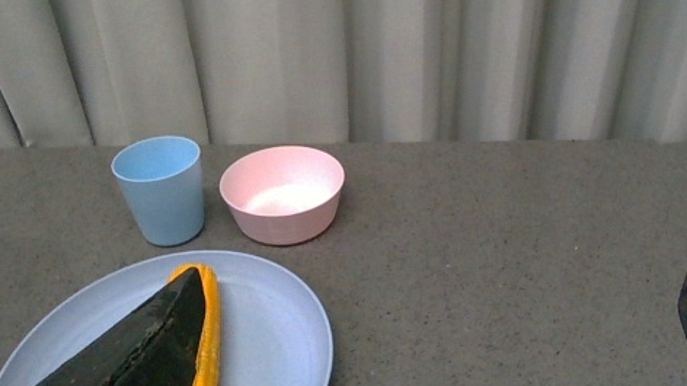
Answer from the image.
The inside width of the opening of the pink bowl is 11.2 cm.
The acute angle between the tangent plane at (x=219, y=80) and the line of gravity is 4 deg.
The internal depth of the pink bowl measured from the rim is 4.2 cm.
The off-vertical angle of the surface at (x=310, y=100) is 6 deg.
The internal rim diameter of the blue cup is 7.0 cm.
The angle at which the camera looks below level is 33 deg.
